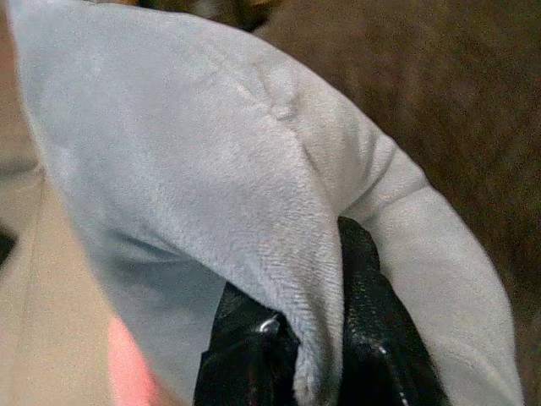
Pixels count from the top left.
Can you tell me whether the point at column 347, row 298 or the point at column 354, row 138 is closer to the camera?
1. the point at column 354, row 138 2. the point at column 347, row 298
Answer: 2
